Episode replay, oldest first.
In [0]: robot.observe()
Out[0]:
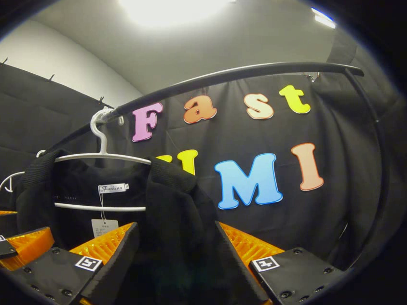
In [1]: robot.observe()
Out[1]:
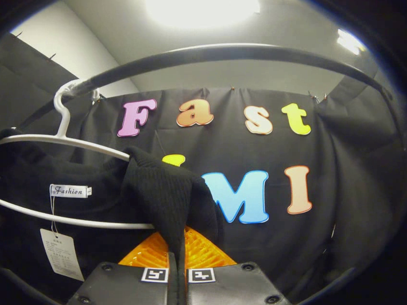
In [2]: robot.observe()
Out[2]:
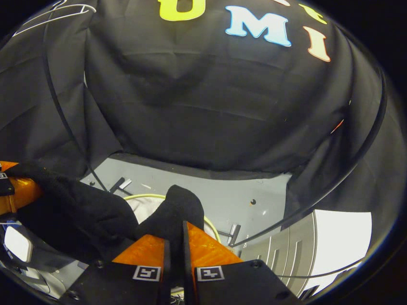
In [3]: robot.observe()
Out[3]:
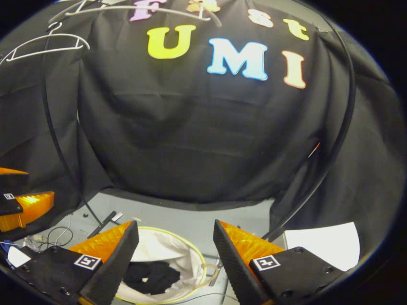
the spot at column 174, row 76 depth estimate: 30in
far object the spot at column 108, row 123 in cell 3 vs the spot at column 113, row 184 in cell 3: The spot at column 113, row 184 in cell 3
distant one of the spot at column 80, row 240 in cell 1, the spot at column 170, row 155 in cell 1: The spot at column 170, row 155 in cell 1
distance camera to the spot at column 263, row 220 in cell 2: 35in
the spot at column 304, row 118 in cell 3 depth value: 34in
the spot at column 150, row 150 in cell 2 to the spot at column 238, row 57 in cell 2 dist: 35in
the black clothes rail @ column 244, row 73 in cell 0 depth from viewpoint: 6in
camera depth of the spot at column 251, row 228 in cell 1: 26in
